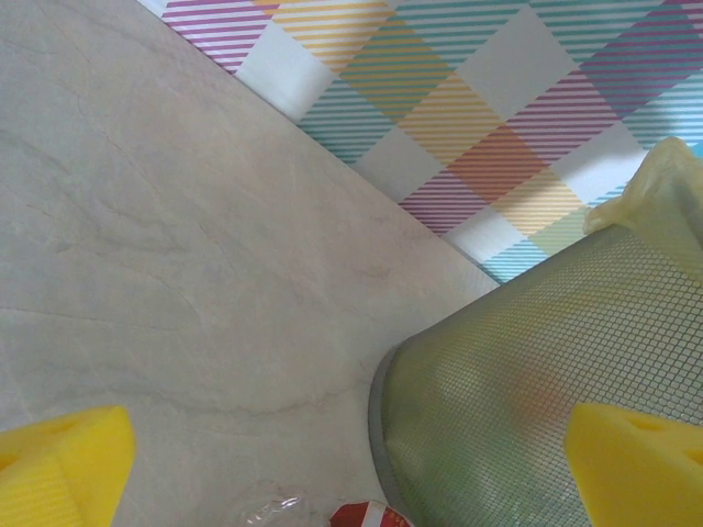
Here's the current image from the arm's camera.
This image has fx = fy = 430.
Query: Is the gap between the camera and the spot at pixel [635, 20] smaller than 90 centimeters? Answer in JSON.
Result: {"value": true}
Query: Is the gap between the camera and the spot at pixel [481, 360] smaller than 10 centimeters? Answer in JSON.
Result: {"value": false}
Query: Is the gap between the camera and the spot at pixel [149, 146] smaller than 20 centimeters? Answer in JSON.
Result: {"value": false}
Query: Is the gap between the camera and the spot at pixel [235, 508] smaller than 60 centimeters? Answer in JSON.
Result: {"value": true}
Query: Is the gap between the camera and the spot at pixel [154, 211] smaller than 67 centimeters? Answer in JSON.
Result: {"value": true}
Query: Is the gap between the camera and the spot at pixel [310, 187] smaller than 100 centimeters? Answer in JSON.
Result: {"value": true}
